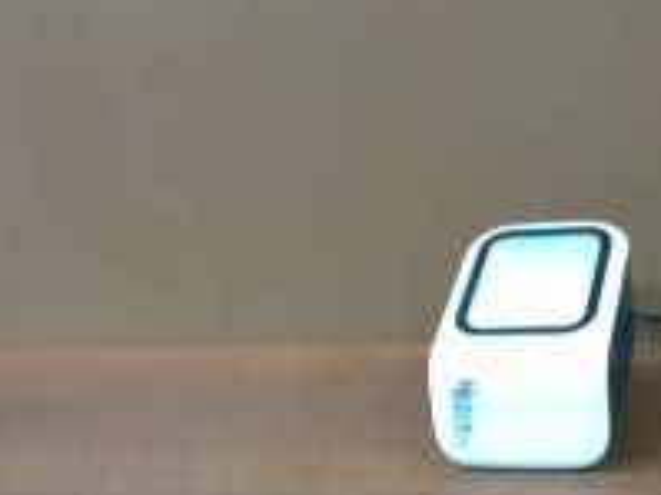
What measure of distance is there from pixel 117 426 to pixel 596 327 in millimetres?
307

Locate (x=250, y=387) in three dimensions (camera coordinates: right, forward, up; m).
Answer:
(-0.046, 0.686, -0.087)

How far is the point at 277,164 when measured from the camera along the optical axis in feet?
2.299

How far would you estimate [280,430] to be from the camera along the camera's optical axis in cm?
61.2

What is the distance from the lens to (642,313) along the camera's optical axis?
2.053 ft

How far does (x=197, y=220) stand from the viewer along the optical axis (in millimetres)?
743

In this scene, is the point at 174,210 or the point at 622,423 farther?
the point at 174,210

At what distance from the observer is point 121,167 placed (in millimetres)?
753

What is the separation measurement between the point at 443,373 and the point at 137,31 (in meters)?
0.317

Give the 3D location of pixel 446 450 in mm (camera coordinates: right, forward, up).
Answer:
(57, 522, -99)

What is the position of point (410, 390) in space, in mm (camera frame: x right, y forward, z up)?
(47, 629, -83)

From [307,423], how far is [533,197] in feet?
0.604

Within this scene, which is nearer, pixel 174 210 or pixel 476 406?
pixel 476 406

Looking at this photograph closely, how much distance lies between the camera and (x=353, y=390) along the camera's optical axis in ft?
2.121

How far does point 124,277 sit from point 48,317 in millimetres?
81

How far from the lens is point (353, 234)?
69.5cm

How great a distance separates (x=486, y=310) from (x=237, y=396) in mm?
202

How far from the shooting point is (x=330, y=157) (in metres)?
0.682

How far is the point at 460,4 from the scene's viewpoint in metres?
0.611

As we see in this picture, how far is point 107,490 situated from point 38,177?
0.890 feet
